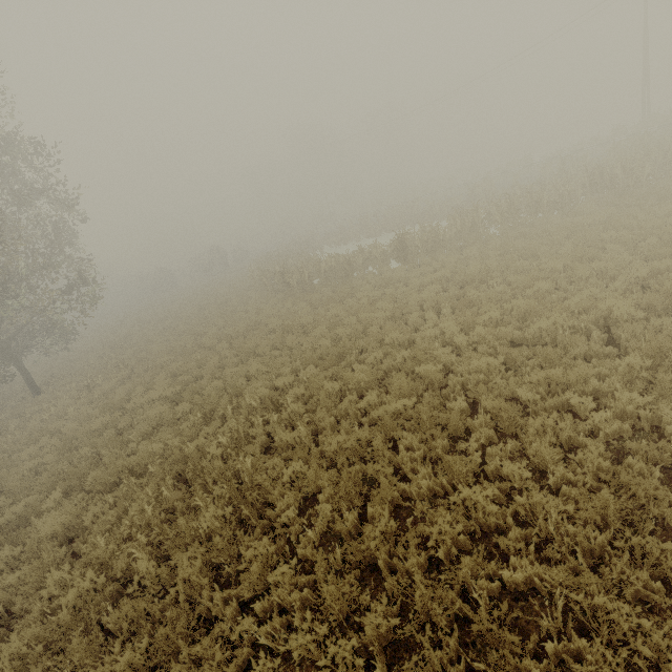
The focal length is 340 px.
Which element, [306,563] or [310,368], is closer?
[306,563]

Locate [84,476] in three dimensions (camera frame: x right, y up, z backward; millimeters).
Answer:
(-6900, -3846, -9219)

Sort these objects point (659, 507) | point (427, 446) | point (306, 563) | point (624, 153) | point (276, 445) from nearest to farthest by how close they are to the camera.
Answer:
point (659, 507)
point (306, 563)
point (427, 446)
point (276, 445)
point (624, 153)

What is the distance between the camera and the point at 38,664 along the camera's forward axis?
4.79 metres

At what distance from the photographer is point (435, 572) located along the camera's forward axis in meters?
4.51

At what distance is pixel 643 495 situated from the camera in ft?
13.2

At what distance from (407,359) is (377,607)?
5.86 metres

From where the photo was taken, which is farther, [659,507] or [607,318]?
[607,318]

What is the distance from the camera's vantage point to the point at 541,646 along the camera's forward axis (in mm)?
3602

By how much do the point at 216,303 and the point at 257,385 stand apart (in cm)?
1715

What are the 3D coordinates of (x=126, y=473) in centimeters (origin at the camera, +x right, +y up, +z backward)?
(-488, -319, -783)

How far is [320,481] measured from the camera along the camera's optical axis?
20.6 ft

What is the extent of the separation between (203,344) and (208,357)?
2339 mm

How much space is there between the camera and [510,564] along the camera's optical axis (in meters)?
4.16

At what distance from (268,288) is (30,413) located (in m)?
14.1

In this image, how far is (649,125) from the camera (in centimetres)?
2933

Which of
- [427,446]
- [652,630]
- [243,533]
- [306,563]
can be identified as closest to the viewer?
[652,630]

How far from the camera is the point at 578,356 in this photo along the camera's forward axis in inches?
288

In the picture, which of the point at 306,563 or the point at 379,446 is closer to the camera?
the point at 306,563
